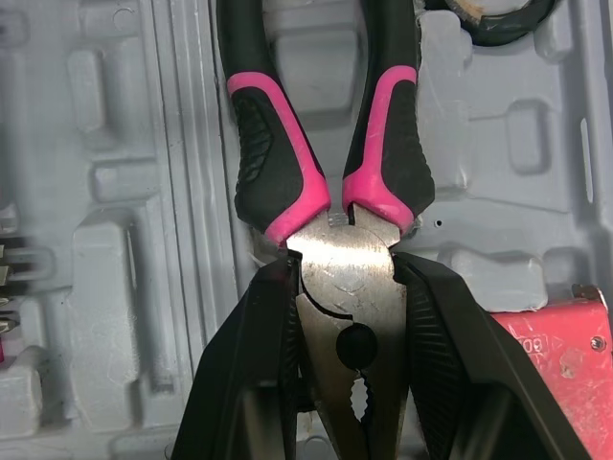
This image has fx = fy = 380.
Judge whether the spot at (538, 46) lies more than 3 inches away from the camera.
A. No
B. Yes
B
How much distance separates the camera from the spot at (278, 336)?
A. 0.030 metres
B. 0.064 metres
B
